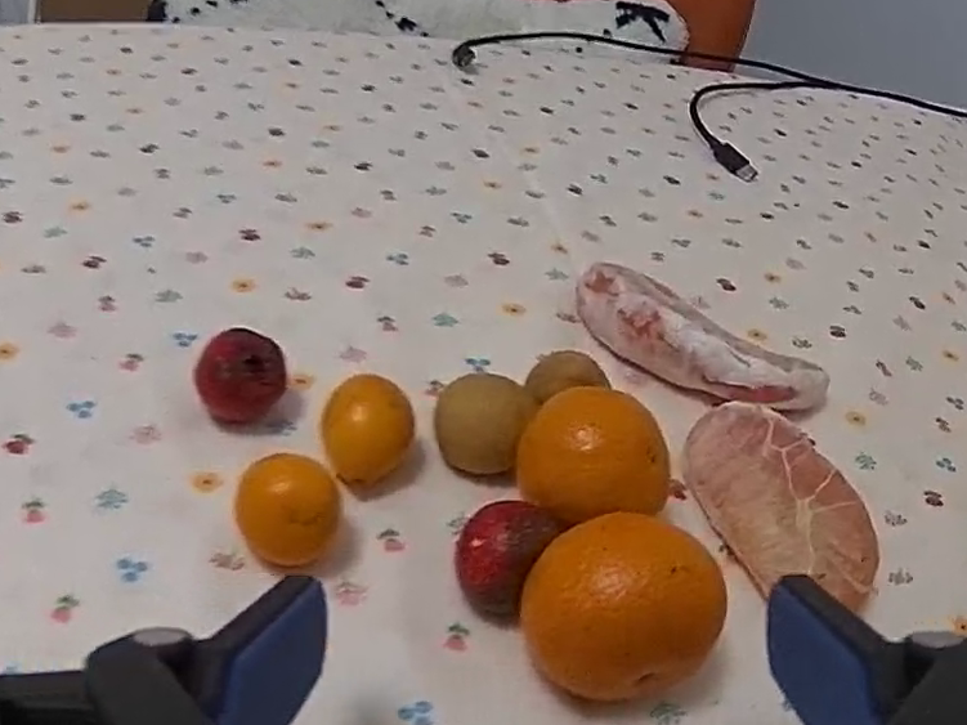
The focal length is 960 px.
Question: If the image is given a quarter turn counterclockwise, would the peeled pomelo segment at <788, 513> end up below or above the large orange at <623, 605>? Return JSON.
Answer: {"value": "above"}

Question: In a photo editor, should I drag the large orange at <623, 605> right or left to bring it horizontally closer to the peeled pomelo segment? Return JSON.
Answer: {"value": "right"}

